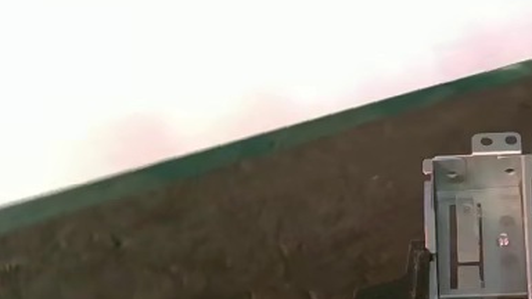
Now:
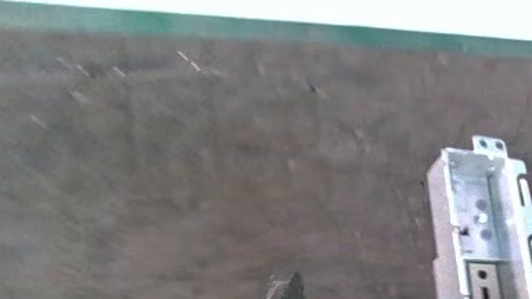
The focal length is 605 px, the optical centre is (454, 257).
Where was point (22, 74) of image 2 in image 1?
out of view
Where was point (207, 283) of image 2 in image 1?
out of view
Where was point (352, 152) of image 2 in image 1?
[169, 289]
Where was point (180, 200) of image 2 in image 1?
out of view
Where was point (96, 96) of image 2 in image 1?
out of view
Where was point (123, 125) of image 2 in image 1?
out of view
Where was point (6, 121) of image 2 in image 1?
out of view
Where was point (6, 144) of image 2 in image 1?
out of view
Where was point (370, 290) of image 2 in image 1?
out of view
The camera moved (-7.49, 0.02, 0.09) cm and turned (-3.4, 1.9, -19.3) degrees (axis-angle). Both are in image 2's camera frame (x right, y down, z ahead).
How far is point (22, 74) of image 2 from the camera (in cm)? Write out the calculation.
Same point in image 1: out of view, so can't triangulate
Estimated depth ≈ 19.0 cm
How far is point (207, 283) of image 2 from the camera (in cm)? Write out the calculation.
Same point in image 1: out of view, so can't triangulate
Estimated depth ≈ 18.8 cm
